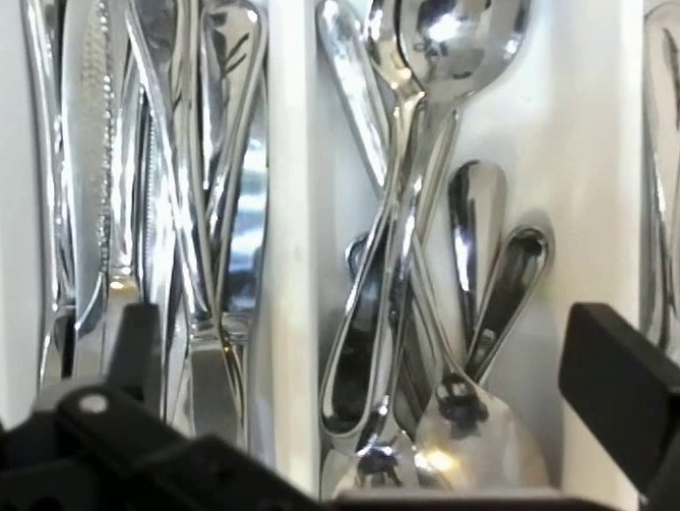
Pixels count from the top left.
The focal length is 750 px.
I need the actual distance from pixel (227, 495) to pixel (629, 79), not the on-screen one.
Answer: 19.7 centimeters
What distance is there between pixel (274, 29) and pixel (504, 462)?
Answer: 15.6 centimeters
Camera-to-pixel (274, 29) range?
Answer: 23.3 centimeters
